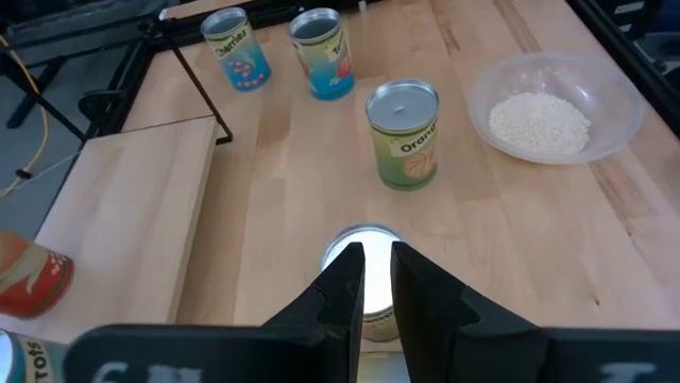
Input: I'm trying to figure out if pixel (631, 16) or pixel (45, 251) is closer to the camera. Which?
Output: Pixel (45, 251), it seems.
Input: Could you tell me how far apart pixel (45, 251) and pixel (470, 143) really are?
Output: 17.9 in or so.
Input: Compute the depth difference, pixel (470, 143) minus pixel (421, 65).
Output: Around -3.7 in, I think.
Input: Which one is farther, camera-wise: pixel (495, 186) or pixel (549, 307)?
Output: Pixel (495, 186), I'd say.
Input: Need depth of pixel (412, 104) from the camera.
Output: About 12.6 in.
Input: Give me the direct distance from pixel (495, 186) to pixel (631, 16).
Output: Looks like 14.8 in.
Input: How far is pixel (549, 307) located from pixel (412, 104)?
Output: Around 8.4 in.
